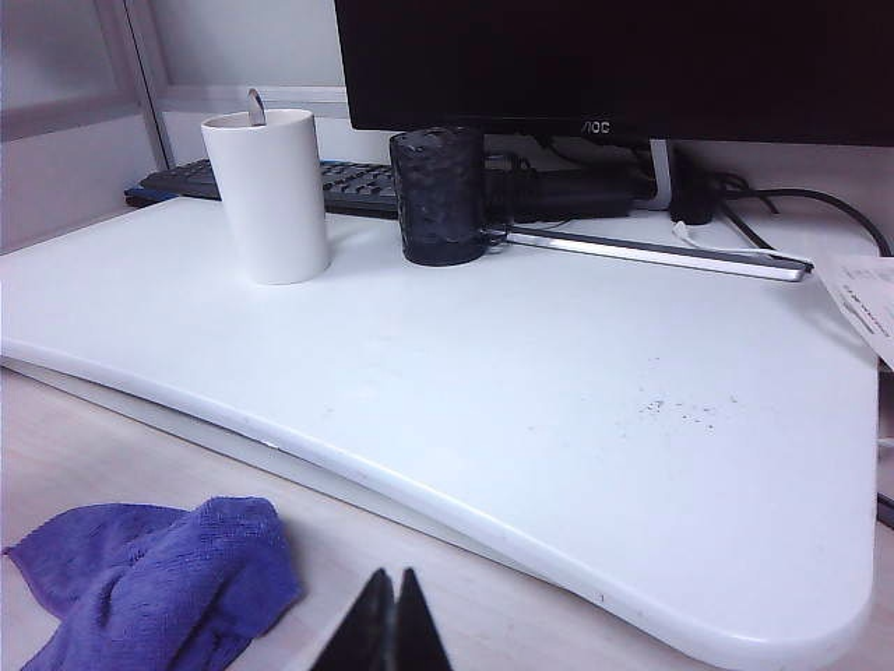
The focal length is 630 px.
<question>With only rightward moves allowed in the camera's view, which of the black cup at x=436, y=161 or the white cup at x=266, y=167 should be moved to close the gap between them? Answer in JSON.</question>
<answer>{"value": "the white cup"}</answer>
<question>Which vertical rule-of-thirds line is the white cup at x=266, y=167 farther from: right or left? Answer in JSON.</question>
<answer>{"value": "right"}</answer>
